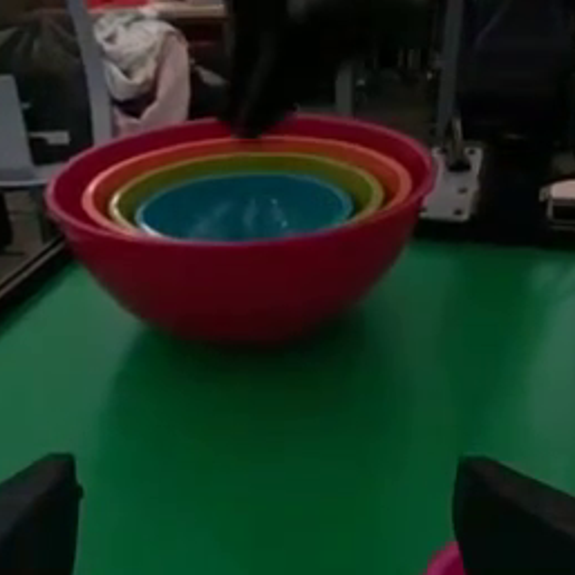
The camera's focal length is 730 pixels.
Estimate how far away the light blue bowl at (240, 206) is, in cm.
53.8
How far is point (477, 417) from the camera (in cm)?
42.6
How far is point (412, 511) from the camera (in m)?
0.369
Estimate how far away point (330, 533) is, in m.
0.360
